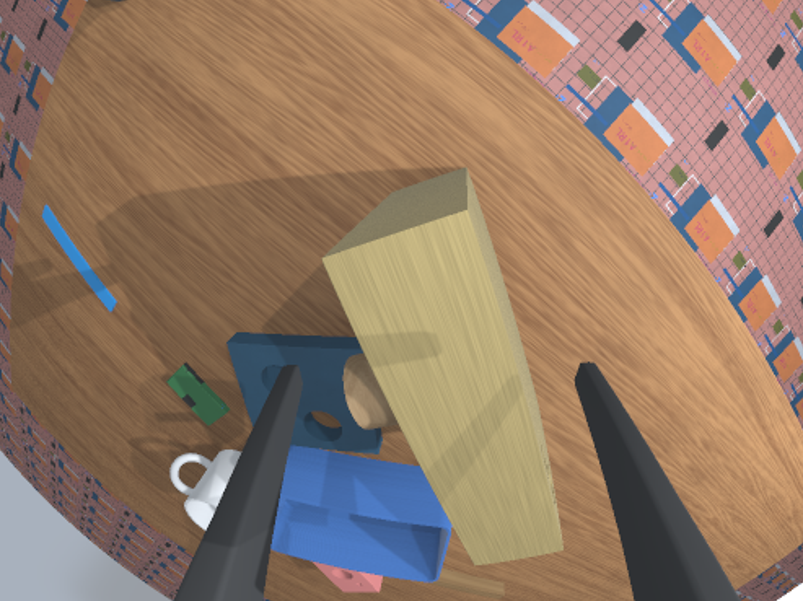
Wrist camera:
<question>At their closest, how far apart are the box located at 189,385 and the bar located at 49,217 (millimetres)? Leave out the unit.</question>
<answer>100</answer>
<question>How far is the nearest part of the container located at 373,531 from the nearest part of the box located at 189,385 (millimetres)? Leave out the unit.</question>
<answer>59</answer>
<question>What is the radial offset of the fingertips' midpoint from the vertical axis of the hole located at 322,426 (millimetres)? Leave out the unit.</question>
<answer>212</answer>
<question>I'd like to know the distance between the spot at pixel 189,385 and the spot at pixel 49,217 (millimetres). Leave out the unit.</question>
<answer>260</answer>
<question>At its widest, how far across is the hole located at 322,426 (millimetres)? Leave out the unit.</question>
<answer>37</answer>
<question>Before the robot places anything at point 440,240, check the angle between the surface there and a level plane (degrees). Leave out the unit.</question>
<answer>0</answer>
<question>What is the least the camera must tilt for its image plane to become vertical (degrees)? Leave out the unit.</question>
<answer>64</answer>
